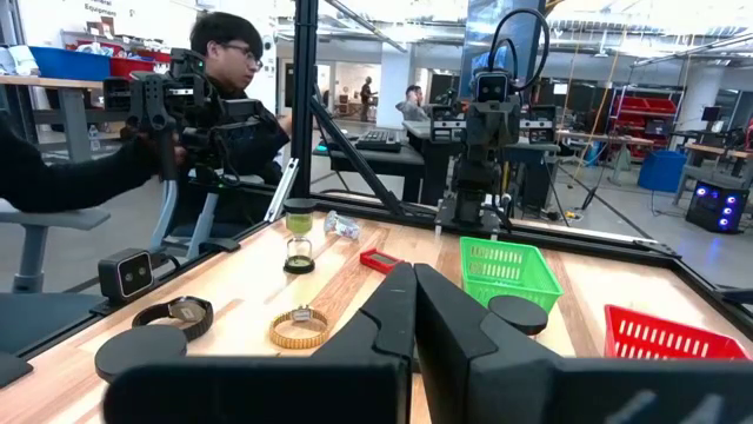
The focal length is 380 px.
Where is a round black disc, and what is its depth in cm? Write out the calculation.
Location: (513, 307)
Endpoints: (495, 296), (545, 328)
Apparent size = √((545 − 495)² + (328 − 296)²) = 59 px
Real size ≈ 4.6 cm
Distance from the camera = focal length × real size ÷ apparent size = 380 × 4.6 ÷ 59 = 29.6 cm
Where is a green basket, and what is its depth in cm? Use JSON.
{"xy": [506, 269], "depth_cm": 57.5}
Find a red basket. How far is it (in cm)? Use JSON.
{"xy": [644, 337], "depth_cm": 39.9}
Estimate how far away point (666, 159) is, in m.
4.141
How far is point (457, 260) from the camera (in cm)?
63.6
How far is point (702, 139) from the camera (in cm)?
381.8
